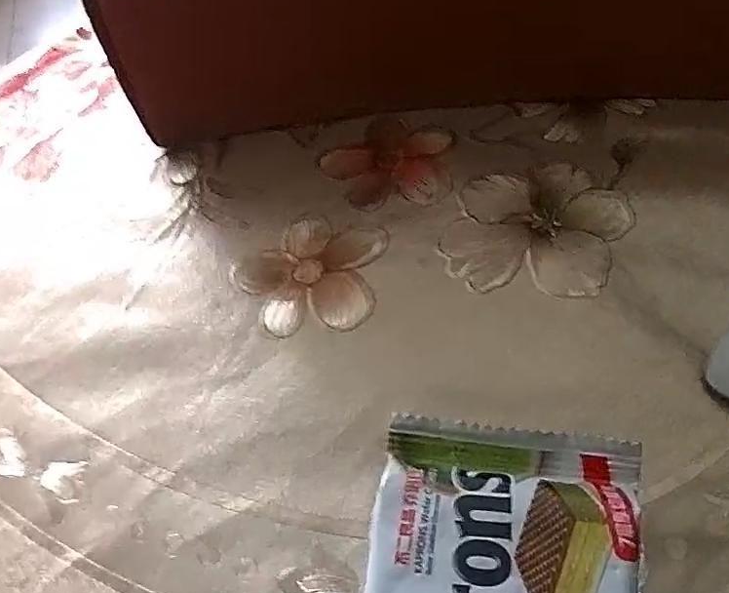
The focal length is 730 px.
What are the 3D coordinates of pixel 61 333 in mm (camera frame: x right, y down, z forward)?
(-93, 7, 210)

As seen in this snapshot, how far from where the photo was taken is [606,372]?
175 millimetres

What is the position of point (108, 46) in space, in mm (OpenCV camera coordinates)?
(-80, -78, 205)

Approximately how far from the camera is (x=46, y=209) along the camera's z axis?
24.1cm

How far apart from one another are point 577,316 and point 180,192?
0.429ft

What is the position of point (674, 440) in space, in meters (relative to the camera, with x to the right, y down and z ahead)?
(0.075, 0.034, 0.162)

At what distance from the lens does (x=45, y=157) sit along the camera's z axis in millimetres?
257

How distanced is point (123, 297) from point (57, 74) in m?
0.138

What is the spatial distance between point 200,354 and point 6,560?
0.079 metres

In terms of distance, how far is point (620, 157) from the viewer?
0.698 ft

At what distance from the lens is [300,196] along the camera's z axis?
0.221 meters

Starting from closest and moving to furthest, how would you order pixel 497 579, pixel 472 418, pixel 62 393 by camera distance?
pixel 497 579 → pixel 472 418 → pixel 62 393

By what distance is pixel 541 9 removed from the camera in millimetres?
197

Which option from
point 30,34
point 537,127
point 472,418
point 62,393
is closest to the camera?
point 472,418

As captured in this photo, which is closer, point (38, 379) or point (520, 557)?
point (520, 557)

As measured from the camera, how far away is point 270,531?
0.166 metres

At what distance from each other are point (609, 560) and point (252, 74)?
0.564 ft

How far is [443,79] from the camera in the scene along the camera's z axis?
222 millimetres

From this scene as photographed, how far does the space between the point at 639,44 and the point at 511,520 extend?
0.151 m

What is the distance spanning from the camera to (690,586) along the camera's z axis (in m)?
0.142

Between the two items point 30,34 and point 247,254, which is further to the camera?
point 30,34

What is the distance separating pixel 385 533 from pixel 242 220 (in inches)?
4.42

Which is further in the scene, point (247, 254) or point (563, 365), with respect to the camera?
point (247, 254)
